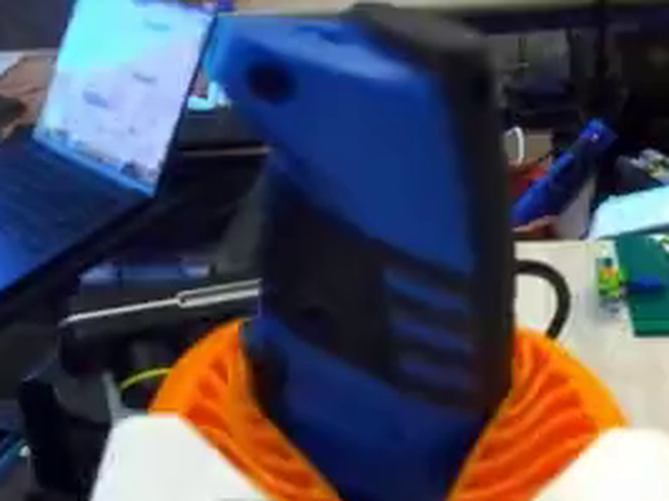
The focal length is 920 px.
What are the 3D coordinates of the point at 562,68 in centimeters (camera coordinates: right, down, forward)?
(75.9, -60.5, 303.5)

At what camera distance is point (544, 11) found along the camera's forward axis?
206.0 cm

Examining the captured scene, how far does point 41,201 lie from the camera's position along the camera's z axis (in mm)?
1102

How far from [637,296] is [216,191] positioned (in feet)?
2.825

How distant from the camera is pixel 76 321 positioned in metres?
0.260

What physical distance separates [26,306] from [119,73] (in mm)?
332

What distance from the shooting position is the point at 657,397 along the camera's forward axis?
666mm

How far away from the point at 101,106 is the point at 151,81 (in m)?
0.093

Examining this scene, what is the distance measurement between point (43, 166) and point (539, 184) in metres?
0.624

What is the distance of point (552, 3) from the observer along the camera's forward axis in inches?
80.71

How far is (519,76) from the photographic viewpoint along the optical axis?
306.5 centimetres

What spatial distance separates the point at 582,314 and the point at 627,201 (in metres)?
0.247

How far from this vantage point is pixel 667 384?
0.676m

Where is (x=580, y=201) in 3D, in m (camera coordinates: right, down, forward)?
(0.291, -0.058, 1.075)

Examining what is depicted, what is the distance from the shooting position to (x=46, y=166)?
1.181 meters

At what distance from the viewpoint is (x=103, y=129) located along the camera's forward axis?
1.130 m

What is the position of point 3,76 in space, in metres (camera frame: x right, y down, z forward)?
(-0.653, -0.344, 1.849)
